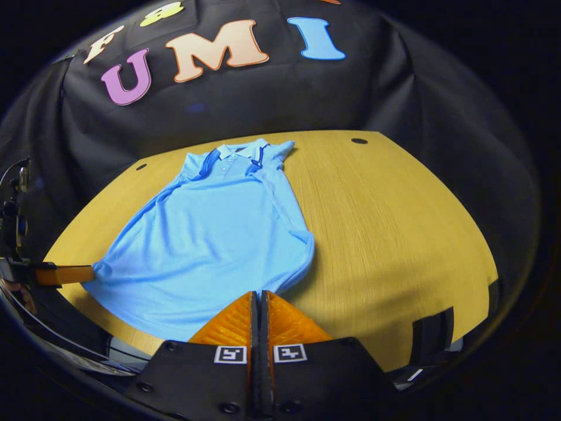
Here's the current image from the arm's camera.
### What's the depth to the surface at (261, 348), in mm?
The camera is 69 mm from the surface at (261, 348).

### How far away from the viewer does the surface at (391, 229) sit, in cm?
25.4 cm.

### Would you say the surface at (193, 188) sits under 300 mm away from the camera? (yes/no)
No

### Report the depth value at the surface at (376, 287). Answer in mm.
Estimated at 186 mm.

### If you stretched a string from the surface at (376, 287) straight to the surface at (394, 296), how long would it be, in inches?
Straight line: 1.2 in.

